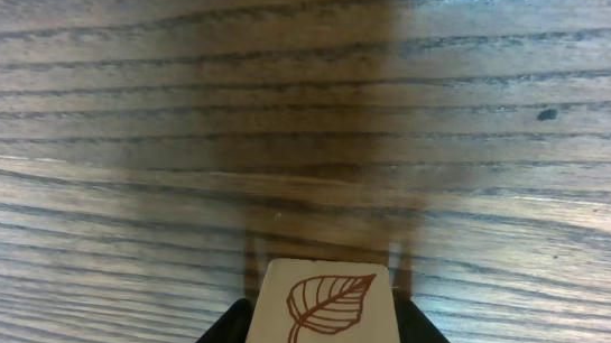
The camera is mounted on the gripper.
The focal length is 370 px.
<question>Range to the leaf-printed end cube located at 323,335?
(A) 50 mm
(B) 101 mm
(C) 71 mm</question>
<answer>C</answer>
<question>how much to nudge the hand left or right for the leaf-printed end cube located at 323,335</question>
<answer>right: 2 mm</answer>
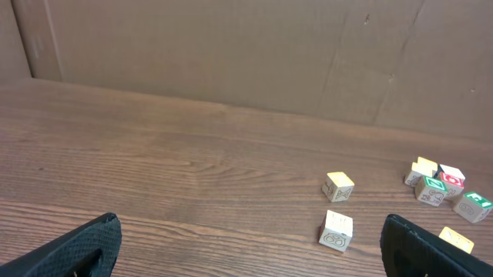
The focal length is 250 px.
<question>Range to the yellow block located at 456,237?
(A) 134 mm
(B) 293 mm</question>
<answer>B</answer>
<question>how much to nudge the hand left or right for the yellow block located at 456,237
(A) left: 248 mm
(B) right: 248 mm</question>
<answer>B</answer>
